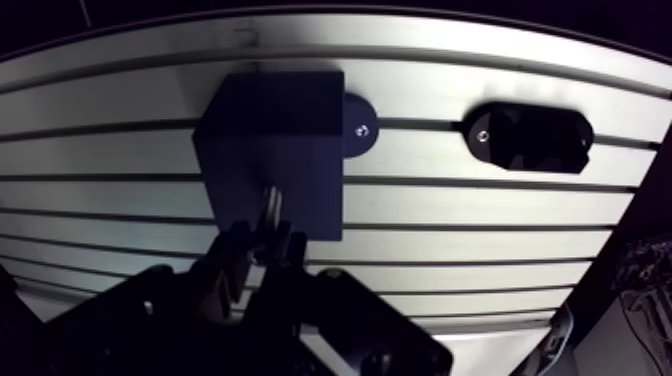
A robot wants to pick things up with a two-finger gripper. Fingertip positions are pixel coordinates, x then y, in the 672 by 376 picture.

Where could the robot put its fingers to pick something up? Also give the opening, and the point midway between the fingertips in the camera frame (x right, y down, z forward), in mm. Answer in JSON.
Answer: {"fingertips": [[515, 82], [526, 175]], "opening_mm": 80, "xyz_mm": [129, -44, 234]}

